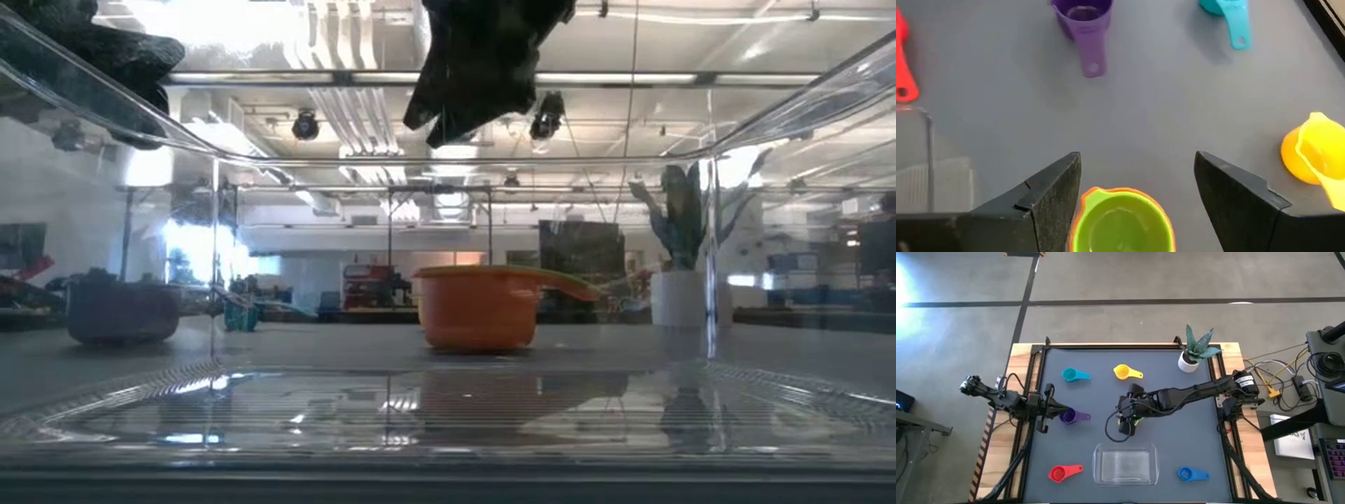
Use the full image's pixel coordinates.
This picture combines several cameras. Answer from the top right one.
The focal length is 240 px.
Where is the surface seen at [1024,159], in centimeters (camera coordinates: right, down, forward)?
(-10.3, 3.6, 25.8)

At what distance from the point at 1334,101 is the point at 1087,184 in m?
0.35

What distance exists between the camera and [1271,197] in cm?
6.5

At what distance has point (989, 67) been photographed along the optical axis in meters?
0.29

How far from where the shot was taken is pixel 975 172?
249mm

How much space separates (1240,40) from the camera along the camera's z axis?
1.058 feet

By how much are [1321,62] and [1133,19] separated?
0.928 ft

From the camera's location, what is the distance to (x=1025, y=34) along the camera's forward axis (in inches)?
12.50

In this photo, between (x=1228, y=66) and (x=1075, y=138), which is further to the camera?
(x=1228, y=66)

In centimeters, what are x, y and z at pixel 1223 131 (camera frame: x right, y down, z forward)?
(12.6, 0.7, 29.2)

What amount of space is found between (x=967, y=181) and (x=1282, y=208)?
10.77 inches

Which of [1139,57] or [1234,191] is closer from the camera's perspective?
[1234,191]

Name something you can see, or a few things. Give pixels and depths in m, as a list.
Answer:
- orange cup (1095, 194): 0.197 m
- green cup (1122, 227): 0.229 m

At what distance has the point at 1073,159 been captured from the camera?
0.317ft

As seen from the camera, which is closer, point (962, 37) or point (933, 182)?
point (933, 182)

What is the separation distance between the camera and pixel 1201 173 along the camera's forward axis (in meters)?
0.10

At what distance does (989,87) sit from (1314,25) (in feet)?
1.60

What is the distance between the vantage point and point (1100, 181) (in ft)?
0.84
